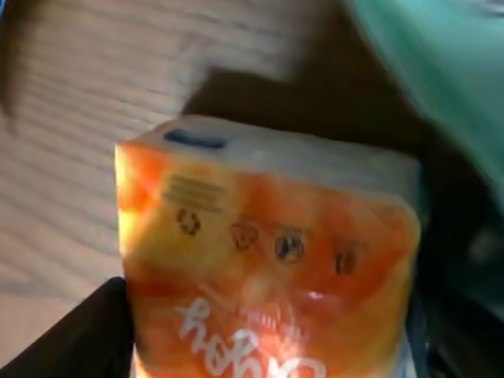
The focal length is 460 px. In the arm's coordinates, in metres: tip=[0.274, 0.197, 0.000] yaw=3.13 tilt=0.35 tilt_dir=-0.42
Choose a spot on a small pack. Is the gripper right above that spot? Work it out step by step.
Small pack: at (268, 273)
Where the gripper would land: (256, 311)
Gap right in the picture ≈ 0.008 m
Gap up in the picture ≈ 0.019 m
Picture right, in the arm's axes = (cos(yaw), sin(yaw)) = (cos(3.13), sin(3.13)) = (-1.000, 0.012)
Picture up, in the arm's axes = (-sin(yaw), cos(yaw)) = (-0.012, -1.000)
Move = gap right × picture right + gap up × picture up = 0.008 × (-1.000, 0.012) + 0.019 × (-0.012, -1.000) = (-0.008, -0.019) m
Target = tip + move = (0.274, 0.197) + (-0.008, -0.019) = (0.266, 0.178) m
Distance to move = √((-0.008)² + (-0.019)²) = 0.021 m
Lined up (within 0.02 m)? 0.021 ≥ 0.02, so no
